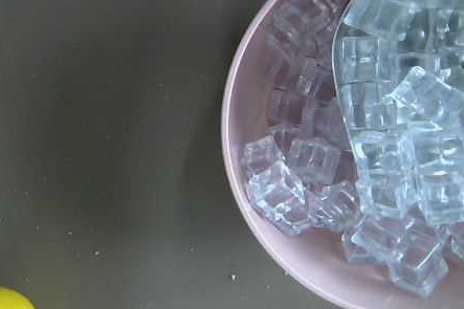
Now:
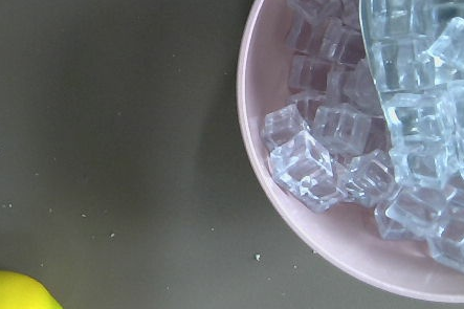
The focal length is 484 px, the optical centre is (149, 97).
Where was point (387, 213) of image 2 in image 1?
[352, 239]
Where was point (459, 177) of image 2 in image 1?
[417, 208]
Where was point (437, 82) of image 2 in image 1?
[399, 122]
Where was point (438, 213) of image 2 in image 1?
[397, 240]
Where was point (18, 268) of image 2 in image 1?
[4, 283]
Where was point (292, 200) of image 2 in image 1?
[268, 225]
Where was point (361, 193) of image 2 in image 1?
[330, 219]
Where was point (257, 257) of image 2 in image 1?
[232, 277]
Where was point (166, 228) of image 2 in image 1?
[148, 248]
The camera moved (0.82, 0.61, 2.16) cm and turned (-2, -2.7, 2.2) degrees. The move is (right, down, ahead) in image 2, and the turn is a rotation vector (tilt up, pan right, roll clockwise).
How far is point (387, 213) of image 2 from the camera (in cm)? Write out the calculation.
Match in image 1: (352, 239)
Lens distortion: small
Corrected for the turn = (352, 239) rotated by (2, 2.7, -2.2) degrees = (382, 215)
Shift in x = 382 − 387 = -5 px, too small to triangulate
Depth ≈ 25.5 cm
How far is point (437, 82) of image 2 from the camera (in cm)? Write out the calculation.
Match in image 1: (399, 122)
Lens distortion: small
Corrected for the turn = (399, 122) rotated by (2, 2.7, -2.2) degrees = (429, 95)
Shift in y = 95 − 82 = 13 px
Pixels from centre = 95 − 97 = -2 px
Depth = (focal length × move down − pixels from centre × move ahead) ÷ shift = (484 × 0.61 − (-2) × 2.16) ÷ 13 = (295.24 − (-4.32)) ÷ 13 = 299.56 ÷ 13 = 23.0 cm
